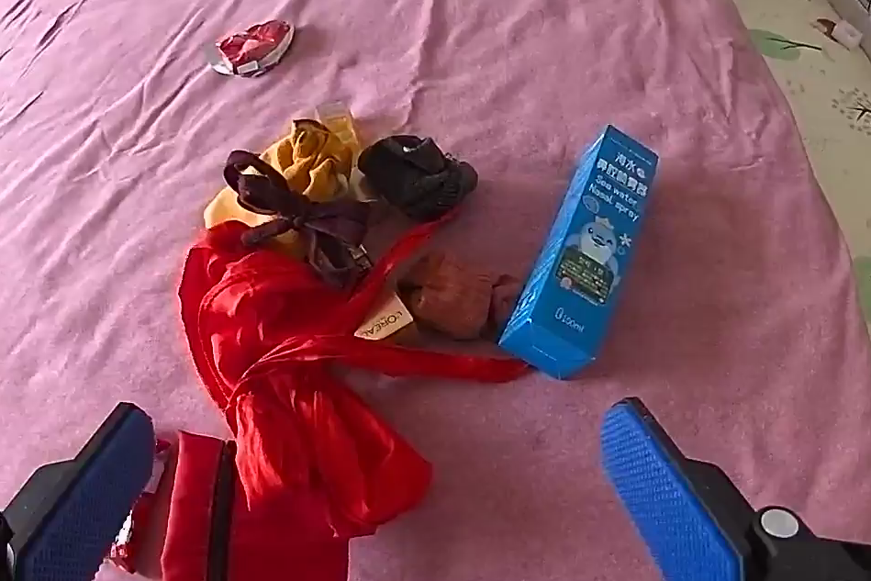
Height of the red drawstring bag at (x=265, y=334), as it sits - 8 centimetres
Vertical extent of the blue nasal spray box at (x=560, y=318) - 6 centimetres
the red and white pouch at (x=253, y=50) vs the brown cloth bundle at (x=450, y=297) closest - The brown cloth bundle
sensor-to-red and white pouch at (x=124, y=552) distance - 29 centimetres
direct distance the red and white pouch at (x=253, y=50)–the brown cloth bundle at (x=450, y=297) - 36 centimetres
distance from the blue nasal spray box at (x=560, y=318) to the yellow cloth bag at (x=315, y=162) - 19 centimetres
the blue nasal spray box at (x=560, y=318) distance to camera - 30 centimetres
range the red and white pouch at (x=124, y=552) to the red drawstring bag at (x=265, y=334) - 17 centimetres
